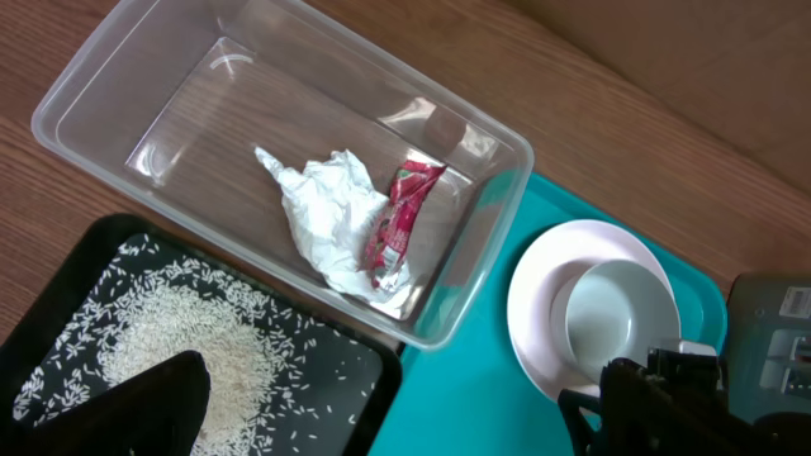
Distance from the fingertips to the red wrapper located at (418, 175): 30.9 cm.
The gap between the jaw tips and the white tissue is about 26.4 cm.
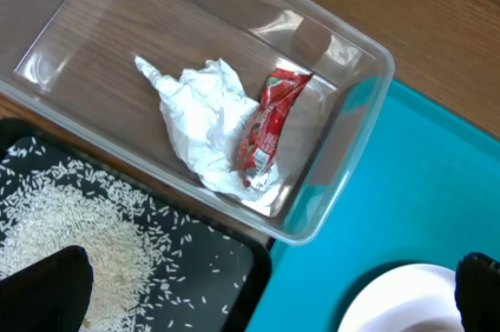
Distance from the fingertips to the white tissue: 26.4 cm.
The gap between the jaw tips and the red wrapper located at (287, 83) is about 30.8 cm.
